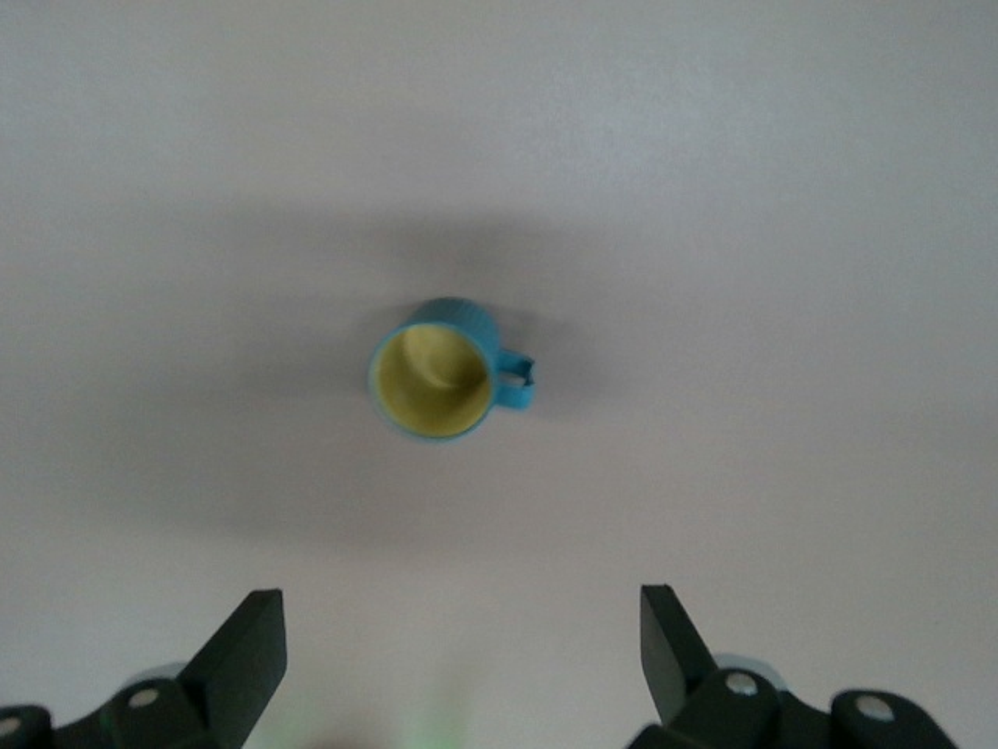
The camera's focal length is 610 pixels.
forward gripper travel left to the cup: 32.4 cm.
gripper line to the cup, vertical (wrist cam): Up by 2.8 cm.
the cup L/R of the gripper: Left.
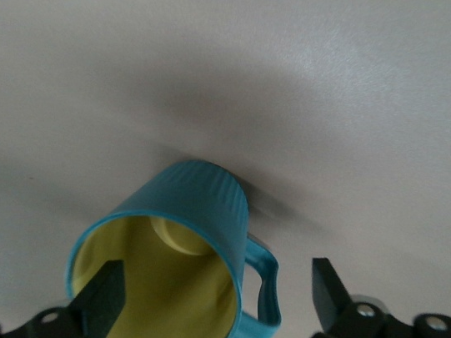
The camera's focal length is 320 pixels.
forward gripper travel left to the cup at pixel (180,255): 6.8 cm.
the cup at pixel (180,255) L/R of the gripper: Left.
